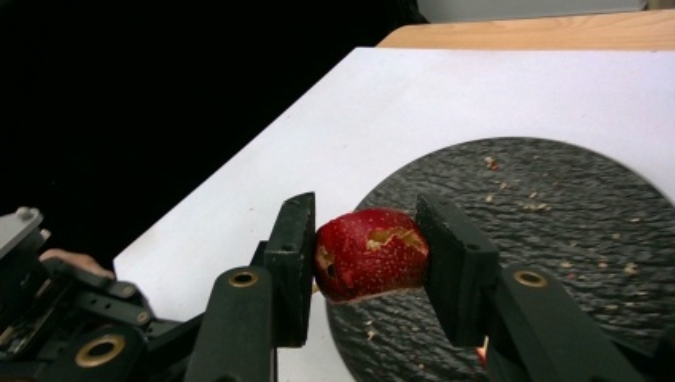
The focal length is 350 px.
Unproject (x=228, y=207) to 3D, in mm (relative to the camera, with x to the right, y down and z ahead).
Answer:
(-138, 22, 440)

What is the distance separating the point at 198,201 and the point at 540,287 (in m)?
0.491

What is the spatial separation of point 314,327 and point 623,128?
0.270 meters

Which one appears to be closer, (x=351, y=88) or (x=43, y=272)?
(x=43, y=272)

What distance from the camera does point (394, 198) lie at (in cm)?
28.6

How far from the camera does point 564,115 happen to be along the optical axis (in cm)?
28.1

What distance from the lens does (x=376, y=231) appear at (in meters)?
0.086

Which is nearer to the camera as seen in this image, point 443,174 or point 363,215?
point 363,215

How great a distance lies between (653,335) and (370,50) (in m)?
0.509

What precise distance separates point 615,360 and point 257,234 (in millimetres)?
350

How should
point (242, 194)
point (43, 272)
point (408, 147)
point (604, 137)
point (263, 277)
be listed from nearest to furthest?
point (263, 277) < point (43, 272) < point (604, 137) < point (408, 147) < point (242, 194)

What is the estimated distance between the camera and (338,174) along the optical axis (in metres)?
0.377

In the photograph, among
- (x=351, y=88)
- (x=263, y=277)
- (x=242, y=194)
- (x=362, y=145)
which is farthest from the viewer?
(x=351, y=88)

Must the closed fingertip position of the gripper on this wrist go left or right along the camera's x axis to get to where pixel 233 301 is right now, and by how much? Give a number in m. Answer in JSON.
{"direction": "left", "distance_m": 0.027}

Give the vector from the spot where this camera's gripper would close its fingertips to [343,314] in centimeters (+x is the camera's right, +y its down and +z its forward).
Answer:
(-0.5, 7.8, 12.2)

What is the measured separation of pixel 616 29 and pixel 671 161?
195 mm

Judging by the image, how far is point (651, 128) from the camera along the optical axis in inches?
9.33

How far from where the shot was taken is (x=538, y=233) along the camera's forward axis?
21.6 centimetres

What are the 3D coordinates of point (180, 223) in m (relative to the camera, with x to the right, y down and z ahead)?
(-0.214, 0.045, 0.474)

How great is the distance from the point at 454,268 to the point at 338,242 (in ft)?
0.092

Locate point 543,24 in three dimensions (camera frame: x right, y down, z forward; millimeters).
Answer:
(239, -192, 396)

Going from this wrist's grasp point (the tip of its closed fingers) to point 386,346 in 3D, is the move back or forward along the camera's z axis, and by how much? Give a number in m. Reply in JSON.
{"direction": "forward", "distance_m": 0.098}

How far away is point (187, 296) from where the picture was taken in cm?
36.1

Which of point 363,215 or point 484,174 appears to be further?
point 484,174

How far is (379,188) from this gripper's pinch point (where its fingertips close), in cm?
18.6

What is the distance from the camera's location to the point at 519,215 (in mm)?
230

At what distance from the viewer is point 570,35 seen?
0.359m
